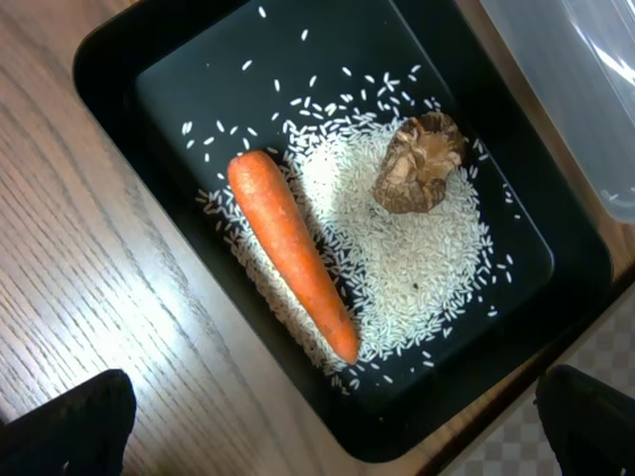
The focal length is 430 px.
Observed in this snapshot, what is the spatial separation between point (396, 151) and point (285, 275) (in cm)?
9.4

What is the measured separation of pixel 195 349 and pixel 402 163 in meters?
0.166

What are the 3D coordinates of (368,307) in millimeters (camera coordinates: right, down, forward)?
(32, 43, 266)

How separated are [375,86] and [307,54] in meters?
0.044

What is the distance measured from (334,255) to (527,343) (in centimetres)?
12.6

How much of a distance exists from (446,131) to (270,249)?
121 mm

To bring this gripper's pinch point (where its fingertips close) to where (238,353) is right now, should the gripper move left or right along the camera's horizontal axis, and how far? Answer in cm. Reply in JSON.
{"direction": "left", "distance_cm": 5.2}

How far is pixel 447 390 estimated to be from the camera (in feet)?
0.836

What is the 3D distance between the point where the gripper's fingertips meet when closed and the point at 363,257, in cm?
17.1

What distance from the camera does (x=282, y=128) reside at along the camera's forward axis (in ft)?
0.841

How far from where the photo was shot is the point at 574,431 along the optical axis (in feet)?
0.265

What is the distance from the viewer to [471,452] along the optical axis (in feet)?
0.906

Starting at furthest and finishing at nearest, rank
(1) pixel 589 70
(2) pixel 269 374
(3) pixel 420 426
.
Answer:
(2) pixel 269 374
(3) pixel 420 426
(1) pixel 589 70

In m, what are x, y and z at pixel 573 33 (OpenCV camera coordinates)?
(0.129, -0.103, 0.209)

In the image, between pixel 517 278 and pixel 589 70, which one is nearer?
pixel 589 70

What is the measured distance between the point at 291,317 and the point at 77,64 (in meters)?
0.175

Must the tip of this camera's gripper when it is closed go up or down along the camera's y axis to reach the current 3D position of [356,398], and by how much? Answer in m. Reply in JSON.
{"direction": "down", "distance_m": 0.068}

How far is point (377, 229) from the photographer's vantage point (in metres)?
0.262

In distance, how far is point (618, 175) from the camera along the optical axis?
244 millimetres

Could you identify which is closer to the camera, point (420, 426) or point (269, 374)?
point (420, 426)

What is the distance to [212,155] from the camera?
0.255 m

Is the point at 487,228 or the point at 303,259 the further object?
the point at 487,228

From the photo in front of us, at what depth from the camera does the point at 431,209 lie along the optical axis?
0.263 metres

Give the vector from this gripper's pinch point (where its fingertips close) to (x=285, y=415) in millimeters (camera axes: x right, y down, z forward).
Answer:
(-24, 78, 174)

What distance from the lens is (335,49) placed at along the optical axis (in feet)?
0.842

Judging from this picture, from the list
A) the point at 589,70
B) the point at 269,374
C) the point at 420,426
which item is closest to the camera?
the point at 589,70

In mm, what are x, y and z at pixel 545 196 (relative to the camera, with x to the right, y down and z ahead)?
(138, -25, 253)
